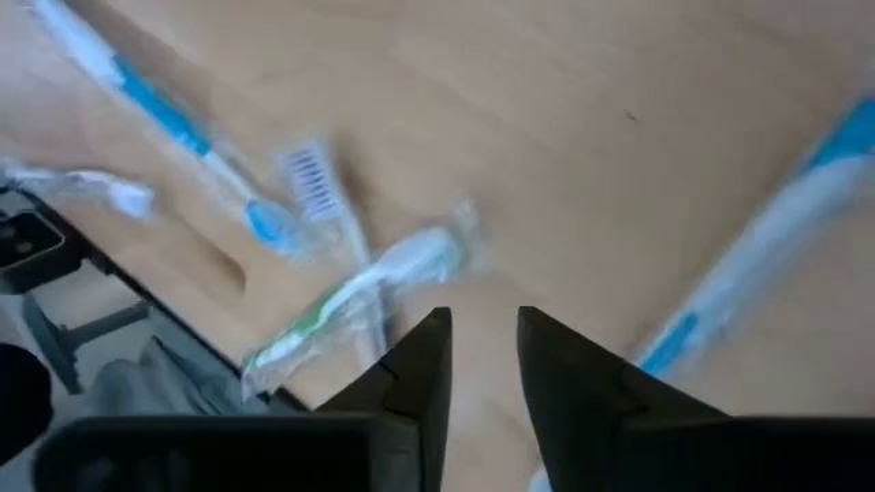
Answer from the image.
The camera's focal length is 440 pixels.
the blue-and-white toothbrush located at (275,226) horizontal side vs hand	Left
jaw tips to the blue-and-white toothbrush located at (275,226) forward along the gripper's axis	79 millimeters
